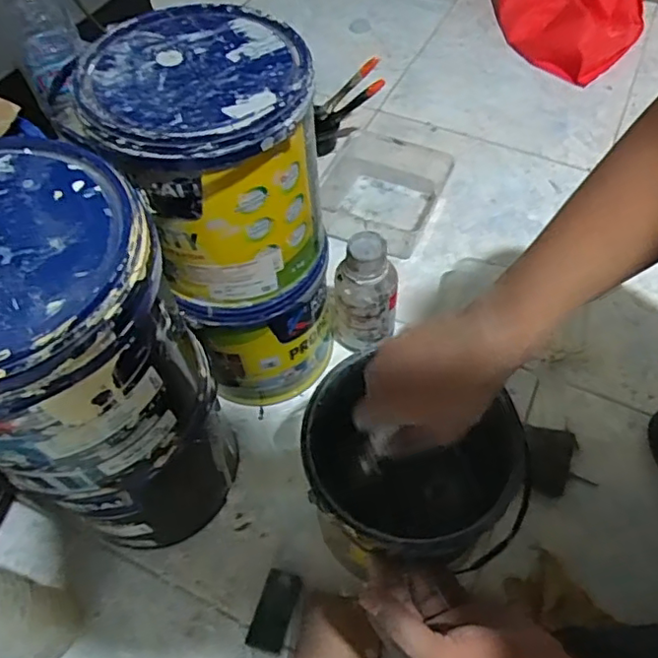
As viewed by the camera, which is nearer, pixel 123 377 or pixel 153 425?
pixel 123 377

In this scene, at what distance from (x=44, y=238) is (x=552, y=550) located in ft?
1.84

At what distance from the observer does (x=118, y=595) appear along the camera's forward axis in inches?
24.77

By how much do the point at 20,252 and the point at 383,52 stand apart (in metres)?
0.95

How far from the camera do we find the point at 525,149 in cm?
97.1

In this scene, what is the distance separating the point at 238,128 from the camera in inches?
16.08

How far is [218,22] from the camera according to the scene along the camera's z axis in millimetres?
486

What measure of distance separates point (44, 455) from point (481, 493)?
0.41m

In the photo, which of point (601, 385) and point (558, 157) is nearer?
point (601, 385)

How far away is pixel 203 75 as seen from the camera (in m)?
0.45

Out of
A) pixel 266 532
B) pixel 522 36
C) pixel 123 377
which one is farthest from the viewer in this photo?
pixel 522 36

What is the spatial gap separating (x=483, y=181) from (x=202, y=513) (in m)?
0.65

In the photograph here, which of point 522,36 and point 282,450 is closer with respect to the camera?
point 282,450

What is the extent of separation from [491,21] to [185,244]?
3.323 ft

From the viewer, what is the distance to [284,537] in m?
0.65

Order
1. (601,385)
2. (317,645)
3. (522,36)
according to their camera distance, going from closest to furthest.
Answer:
(317,645) < (601,385) < (522,36)

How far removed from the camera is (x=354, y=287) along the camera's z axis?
66.5 centimetres

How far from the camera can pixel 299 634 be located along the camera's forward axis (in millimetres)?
575

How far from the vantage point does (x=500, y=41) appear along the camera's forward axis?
115.8cm

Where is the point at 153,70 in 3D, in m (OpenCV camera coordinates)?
(-0.134, -0.199, 0.451)

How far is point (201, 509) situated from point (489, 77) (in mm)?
925

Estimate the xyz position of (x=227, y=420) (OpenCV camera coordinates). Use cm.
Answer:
(-12.2, 10.9, 72.7)

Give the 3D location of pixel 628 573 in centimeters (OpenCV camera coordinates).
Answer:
(31.1, 25.2, 60.4)
